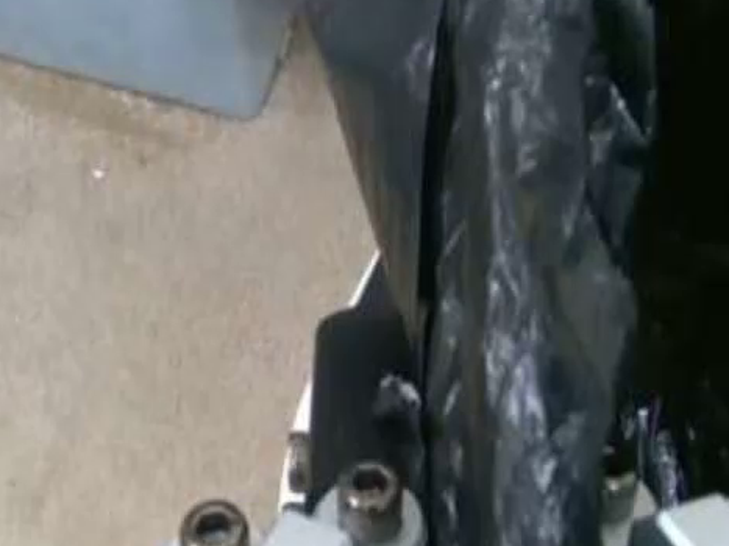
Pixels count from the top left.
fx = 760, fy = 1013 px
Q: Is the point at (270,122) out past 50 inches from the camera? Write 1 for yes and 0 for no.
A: 0
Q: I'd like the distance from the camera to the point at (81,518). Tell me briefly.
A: I'd estimate 16.4 inches.
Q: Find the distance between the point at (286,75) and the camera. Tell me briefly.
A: Roughly 21.8 inches from the viewpoint.
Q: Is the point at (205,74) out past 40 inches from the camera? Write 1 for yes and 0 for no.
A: 0
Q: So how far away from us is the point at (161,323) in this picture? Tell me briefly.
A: Looks like 18.5 inches.
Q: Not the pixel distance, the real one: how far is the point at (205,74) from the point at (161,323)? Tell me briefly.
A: My estimate is 5.1 inches.
